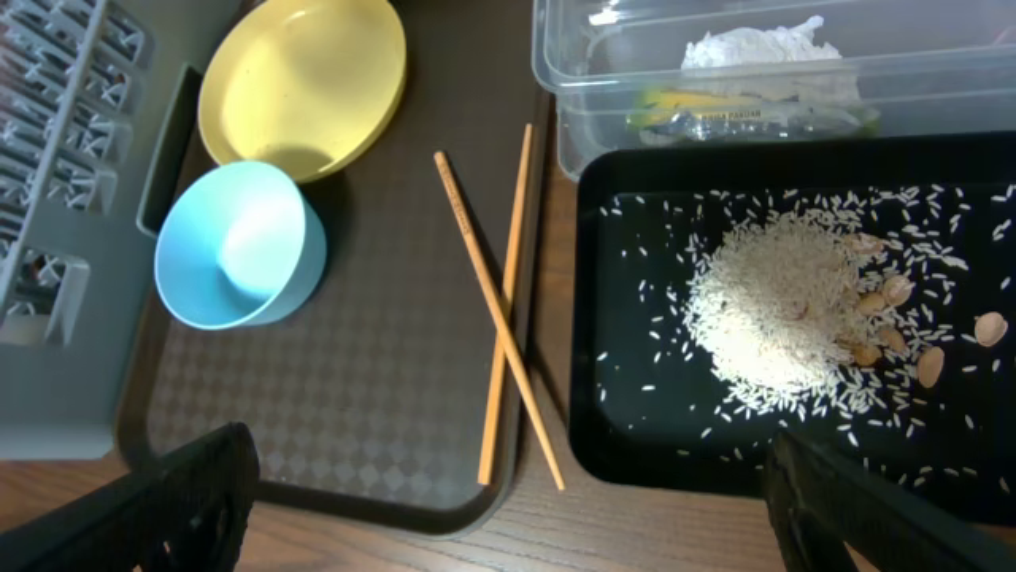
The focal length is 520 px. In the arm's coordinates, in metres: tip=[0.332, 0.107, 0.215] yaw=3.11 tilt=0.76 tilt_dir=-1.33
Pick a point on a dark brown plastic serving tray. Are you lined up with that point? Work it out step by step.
Dark brown plastic serving tray: at (637, 428)
Spot straight below the gripper: (598, 451)
Error right in the image ≈ 0.023 m
Error up in the image ≈ 0.013 m
Image right, in the arm's axes = (cos(yaw), sin(yaw)) = (cos(3.11), sin(3.11)) = (-1.000, 0.032)
Image up, in the arm's axes = (-sin(yaw), cos(yaw)) = (-0.032, -1.000)
Move = error right * image right + error up * image up = 0.023 * (-1.000, 0.032) + 0.013 * (-0.032, -1.000) = (-0.023, -0.012) m
New position = tip + move = (0.332, 0.107) + (-0.023, -0.012) = (0.309, 0.095) m
Length of the move = sqrt((-0.023)^2 + (-0.012)^2) = 0.026 m
Lined up (within 0.02 m)? 0.026 >= 0.02, so no
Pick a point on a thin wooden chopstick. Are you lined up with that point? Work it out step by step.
Thin wooden chopstick: at (492, 296)
Spot straight below the gripper: (598, 451)
Error right in the image ≈ -0.062 m
Error up in the image ≈ 0.094 m
Image right, in the arm's axes = (cos(yaw), sin(yaw)) = (cos(3.11), sin(3.11)) = (-1.000, 0.032)
Image up, in the arm's axes = (-sin(yaw), cos(yaw)) = (-0.032, -1.000)
Move = error right * image right + error up * image up = -0.062 * (-1.000, 0.032) + 0.094 * (-0.032, -1.000) = (0.059, -0.096) m
New position = tip + move = (0.332, 0.107) + (0.059, -0.096) = (0.391, 0.011) m
Length of the move = sqrt(0.059^2 + (-0.096)^2) = 0.113 m
Lined up (within 0.02 m)? 0.113 >= 0.02, so no
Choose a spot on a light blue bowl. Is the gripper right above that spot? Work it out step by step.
Light blue bowl: at (242, 247)
Spot straight below the gripper: (598, 451)
Error right in the image ≈ -0.264 m
Error up in the image ≈ 0.146 m
Image right, in the arm's axes = (cos(yaw), sin(yaw)) = (cos(3.11), sin(3.11)) = (-1.000, 0.032)
Image up, in the arm's axes = (-sin(yaw), cos(yaw)) = (-0.032, -1.000)
Move = error right * image right + error up * image up = -0.264 * (-1.000, 0.032) + 0.146 * (-0.032, -1.000) = (0.259, -0.154) m
New position = tip + move = (0.332, 0.107) + (0.259, -0.154) = (0.591, -0.047) m
Length of the move = sqrt(0.259^2 + (-0.154)^2) = 0.301 m
Lined up (within 0.02 m)? 0.301 >= 0.02, so no
